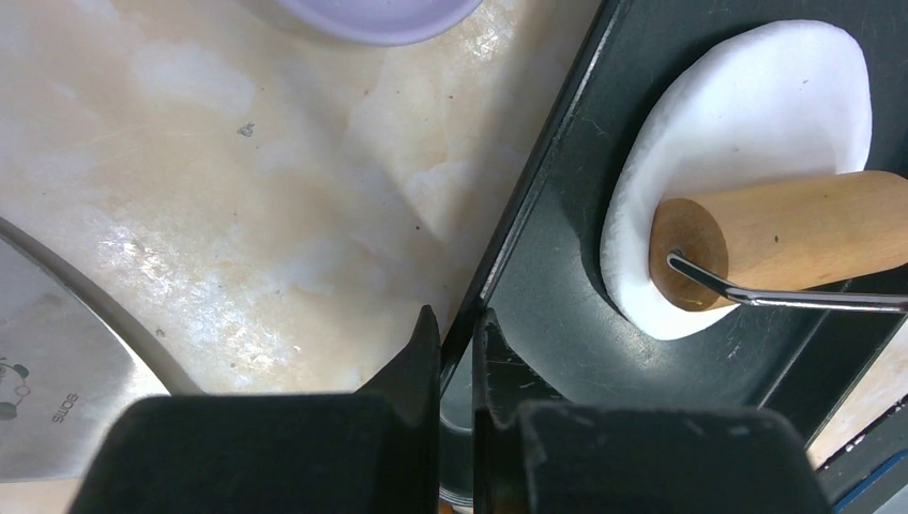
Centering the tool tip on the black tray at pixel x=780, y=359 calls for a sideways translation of 6.8 inches right.
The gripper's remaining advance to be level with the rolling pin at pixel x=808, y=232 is 0.8 inches.
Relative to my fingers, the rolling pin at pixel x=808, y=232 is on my right.
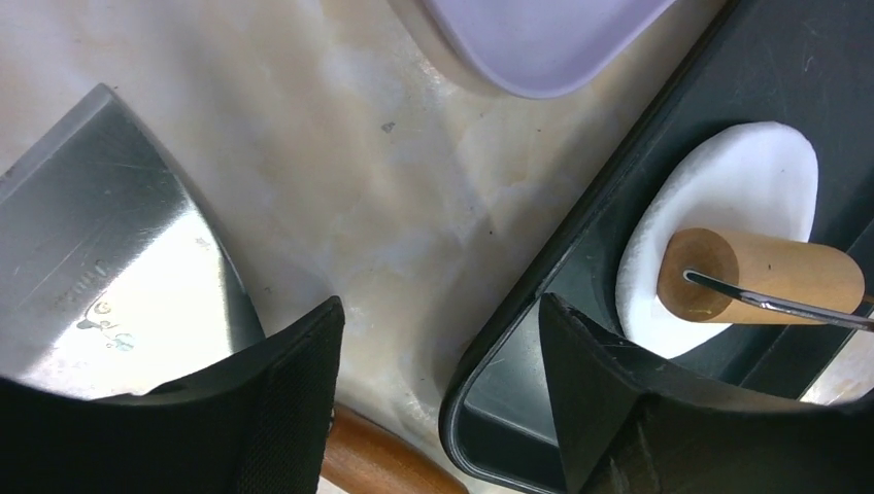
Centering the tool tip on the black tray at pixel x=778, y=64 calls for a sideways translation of 6.0 inches right.
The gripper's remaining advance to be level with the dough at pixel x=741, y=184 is 2.7 inches.
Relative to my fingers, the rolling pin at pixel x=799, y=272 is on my right.
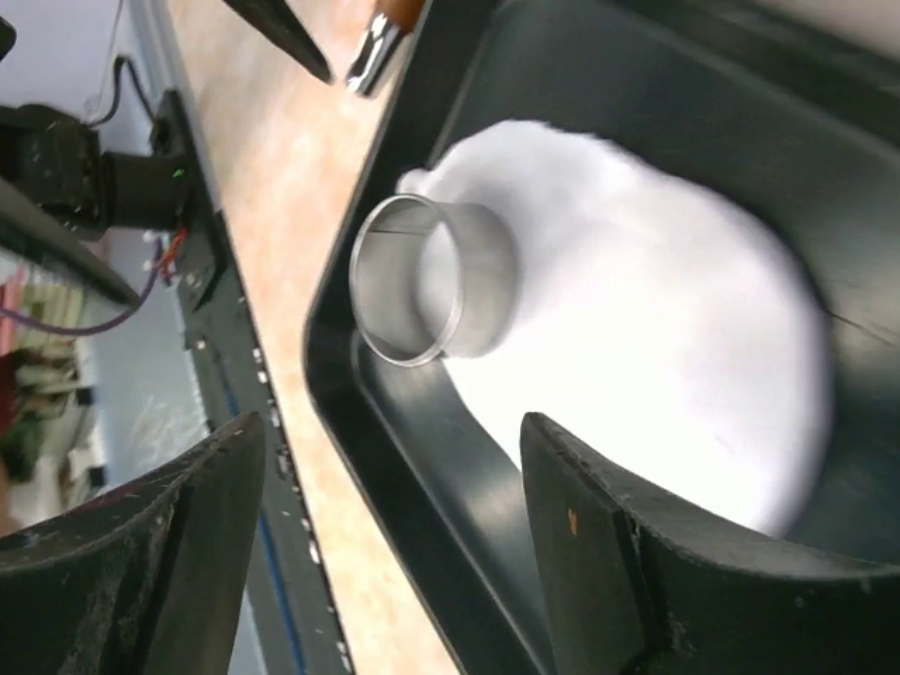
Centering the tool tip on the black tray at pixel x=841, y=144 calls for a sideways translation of 4.5 inches right.
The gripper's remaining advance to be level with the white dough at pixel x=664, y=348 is 1.5 inches.
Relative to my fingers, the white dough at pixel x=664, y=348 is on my right.
